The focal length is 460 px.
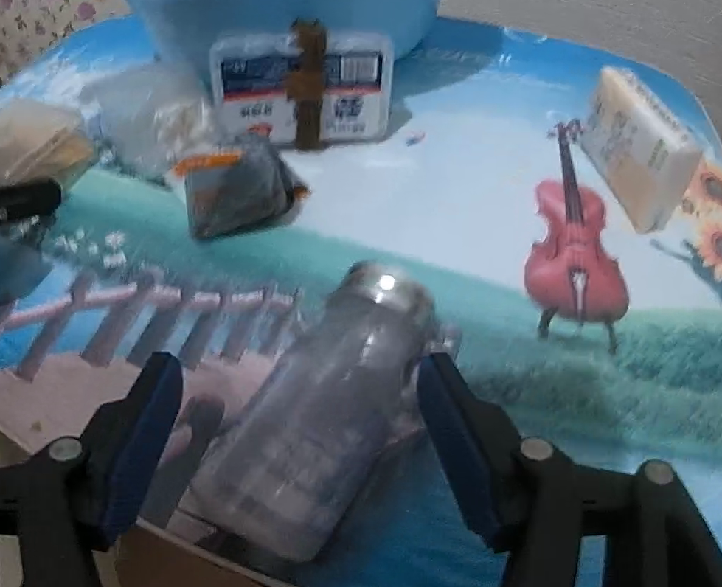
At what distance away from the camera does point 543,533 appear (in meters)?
0.06

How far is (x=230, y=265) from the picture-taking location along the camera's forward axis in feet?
0.56

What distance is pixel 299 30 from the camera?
0.16 metres

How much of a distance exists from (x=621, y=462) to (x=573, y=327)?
2.05 inches

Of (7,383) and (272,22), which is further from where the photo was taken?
(272,22)

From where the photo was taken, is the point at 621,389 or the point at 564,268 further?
the point at 564,268

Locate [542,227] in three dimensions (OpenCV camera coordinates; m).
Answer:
(0.077, -0.026, 0.179)

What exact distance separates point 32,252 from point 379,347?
0.560 feet

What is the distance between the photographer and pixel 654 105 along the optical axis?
154mm

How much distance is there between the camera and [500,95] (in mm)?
235

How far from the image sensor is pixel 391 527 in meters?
0.12

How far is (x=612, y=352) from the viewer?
0.479 feet

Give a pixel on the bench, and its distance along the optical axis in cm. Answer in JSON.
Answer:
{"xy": [453, 200], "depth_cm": 18.8}

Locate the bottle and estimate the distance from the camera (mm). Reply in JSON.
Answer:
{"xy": [328, 407], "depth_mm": 113}

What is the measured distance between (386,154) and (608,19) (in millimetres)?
725

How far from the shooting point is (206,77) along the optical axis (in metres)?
0.22

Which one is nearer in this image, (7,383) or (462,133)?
(7,383)

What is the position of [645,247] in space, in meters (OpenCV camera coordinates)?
(0.128, -0.016, 0.172)

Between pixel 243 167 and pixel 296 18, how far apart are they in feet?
0.29
